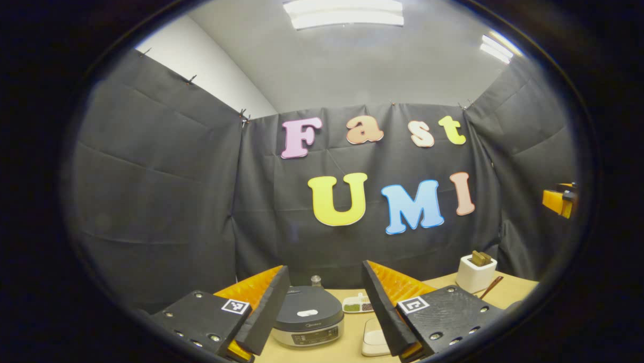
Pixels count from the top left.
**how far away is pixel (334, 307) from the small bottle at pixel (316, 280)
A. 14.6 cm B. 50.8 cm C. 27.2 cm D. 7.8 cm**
C. 27.2 cm

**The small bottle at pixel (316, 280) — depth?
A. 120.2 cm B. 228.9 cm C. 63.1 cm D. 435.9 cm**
C. 63.1 cm

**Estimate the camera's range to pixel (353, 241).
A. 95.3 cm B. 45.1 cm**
A. 95.3 cm

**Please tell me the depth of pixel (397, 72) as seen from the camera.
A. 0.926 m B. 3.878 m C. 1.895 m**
C. 1.895 m

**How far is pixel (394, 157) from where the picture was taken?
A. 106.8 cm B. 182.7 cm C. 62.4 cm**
A. 106.8 cm

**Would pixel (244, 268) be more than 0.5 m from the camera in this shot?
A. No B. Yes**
B. Yes

